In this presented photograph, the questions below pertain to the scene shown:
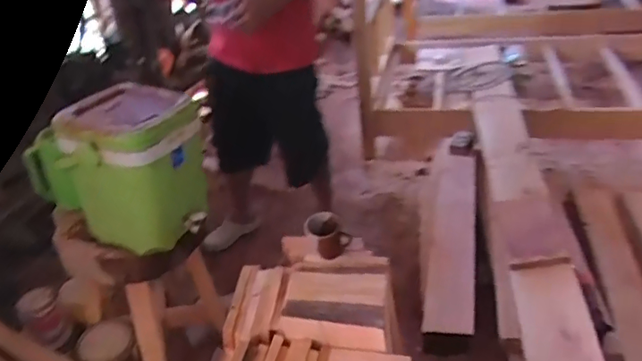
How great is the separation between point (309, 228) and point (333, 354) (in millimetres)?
292

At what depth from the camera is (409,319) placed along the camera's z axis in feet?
5.716

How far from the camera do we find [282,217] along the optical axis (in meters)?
2.300

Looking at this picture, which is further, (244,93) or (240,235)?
(240,235)

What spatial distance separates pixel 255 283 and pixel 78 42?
5.798 ft

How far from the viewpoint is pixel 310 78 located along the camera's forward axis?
1665 mm

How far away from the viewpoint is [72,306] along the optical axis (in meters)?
1.640

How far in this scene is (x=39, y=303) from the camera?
1514mm

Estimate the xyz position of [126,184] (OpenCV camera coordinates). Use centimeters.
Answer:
(-43.2, 0.9, 117.5)

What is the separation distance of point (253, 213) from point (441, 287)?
1033mm

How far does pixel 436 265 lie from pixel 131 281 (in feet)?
2.844

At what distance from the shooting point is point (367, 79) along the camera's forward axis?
2297mm

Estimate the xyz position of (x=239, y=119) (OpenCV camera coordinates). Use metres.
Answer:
(-0.311, -0.233, 2.012)

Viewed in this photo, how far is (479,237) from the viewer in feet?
5.872

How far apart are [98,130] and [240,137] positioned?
965 millimetres

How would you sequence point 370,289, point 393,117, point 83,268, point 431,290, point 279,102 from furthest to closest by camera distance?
point 393,117
point 279,102
point 431,290
point 83,268
point 370,289

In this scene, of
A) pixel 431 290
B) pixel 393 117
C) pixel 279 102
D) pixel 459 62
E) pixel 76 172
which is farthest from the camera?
pixel 459 62

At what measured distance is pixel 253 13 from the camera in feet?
4.704

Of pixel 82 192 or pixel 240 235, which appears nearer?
pixel 82 192

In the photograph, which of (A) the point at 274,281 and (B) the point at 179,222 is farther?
(B) the point at 179,222

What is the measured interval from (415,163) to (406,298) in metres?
0.987

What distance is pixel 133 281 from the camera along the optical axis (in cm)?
137.0

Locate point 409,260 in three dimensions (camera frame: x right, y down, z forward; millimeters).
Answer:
(341, 310, 2049)
